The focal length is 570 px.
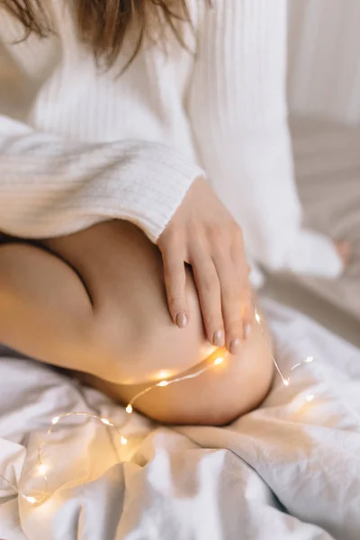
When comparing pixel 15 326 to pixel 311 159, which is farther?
pixel 311 159

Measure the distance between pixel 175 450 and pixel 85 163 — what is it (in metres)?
0.35

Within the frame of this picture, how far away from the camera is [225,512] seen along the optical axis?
552 mm

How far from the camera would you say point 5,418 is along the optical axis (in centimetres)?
66

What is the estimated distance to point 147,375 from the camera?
67 centimetres

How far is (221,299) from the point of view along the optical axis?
26.4 inches

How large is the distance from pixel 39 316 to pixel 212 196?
0.86 ft

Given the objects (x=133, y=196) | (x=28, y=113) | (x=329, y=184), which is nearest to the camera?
(x=133, y=196)

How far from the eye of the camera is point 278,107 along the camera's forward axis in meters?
0.92

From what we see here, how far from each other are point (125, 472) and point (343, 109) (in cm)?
111

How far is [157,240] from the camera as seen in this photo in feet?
2.16

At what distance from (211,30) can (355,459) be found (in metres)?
0.59

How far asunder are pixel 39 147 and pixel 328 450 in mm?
500

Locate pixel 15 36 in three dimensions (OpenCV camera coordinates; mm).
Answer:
(-234, -333, 817)

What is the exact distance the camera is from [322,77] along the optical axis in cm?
139

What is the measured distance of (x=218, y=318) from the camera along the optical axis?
2.16ft

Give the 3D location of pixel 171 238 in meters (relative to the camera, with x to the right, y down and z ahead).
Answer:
(-0.01, -0.04, 0.66)

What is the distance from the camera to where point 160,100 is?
0.86m

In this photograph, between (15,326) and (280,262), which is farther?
(280,262)

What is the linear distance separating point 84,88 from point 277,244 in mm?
401

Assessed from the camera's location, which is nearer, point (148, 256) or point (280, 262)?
point (148, 256)

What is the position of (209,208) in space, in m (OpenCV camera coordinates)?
(0.04, -0.08, 0.72)

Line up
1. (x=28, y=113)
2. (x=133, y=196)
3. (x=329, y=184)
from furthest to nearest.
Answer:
(x=329, y=184) > (x=28, y=113) > (x=133, y=196)
